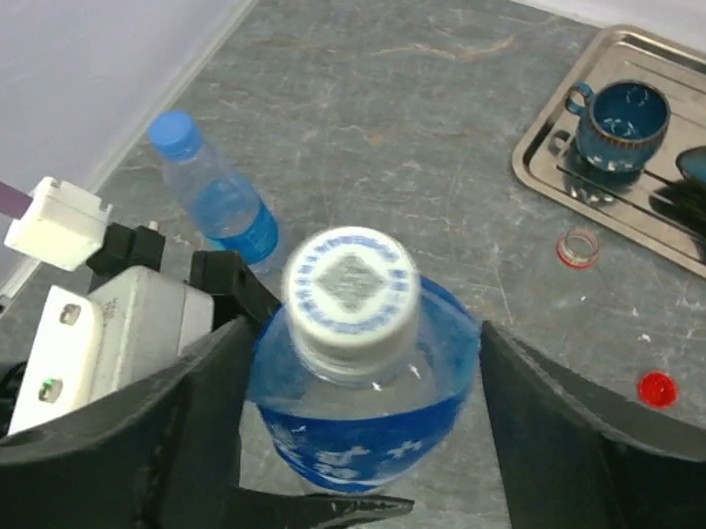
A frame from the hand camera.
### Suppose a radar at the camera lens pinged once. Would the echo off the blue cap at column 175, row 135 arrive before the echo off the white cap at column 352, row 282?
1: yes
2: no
2: no

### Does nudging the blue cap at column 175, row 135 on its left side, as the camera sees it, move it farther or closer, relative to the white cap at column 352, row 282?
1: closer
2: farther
1: closer

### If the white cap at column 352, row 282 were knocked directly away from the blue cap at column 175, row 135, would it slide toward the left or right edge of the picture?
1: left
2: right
2: right

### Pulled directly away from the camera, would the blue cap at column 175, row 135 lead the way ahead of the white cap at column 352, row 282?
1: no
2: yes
2: yes

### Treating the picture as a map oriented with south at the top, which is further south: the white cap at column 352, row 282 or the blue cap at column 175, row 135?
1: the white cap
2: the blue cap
2: the blue cap

